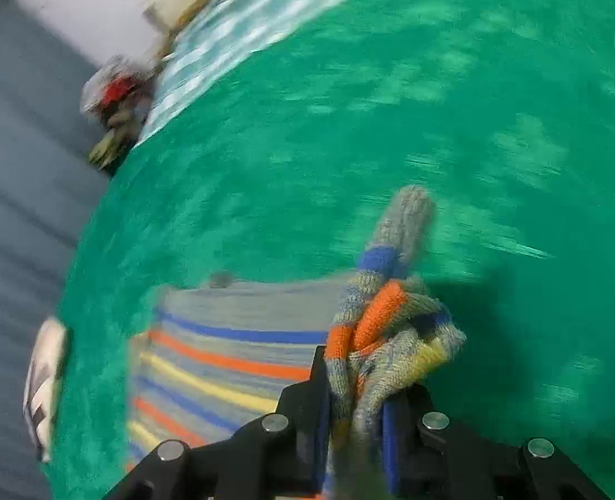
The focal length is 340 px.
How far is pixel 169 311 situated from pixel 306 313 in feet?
0.700

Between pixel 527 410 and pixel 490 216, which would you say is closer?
pixel 527 410

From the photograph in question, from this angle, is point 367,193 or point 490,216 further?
point 367,193

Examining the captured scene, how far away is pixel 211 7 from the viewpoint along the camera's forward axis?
1.132 metres

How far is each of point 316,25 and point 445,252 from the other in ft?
2.089

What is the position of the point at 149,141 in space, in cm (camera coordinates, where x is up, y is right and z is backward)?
(39.3, -58.5, -110.7)

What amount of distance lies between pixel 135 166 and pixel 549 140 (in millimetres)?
1166

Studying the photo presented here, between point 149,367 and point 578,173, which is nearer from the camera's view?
point 578,173

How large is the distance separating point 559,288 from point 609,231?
0.044 m

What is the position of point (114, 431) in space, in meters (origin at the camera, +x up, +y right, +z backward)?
(-0.247, -0.282, -0.376)

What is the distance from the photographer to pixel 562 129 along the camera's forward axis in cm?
16.6

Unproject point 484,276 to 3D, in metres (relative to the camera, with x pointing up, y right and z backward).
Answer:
(-0.014, 0.096, -0.168)

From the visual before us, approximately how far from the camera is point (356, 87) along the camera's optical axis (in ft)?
1.159

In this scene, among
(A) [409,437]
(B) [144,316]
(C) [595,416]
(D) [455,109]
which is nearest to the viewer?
(A) [409,437]

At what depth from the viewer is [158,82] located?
147.0cm

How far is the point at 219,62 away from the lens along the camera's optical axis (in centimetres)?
102.9

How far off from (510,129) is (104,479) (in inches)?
25.00

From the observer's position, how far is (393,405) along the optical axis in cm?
7.8

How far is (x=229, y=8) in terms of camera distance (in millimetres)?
1057

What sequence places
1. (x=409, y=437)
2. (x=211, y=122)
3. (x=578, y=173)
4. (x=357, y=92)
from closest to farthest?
(x=409, y=437) → (x=578, y=173) → (x=357, y=92) → (x=211, y=122)

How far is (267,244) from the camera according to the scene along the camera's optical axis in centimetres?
31.5

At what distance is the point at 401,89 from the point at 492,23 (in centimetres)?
13.2

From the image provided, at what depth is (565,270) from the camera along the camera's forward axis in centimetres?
13.7
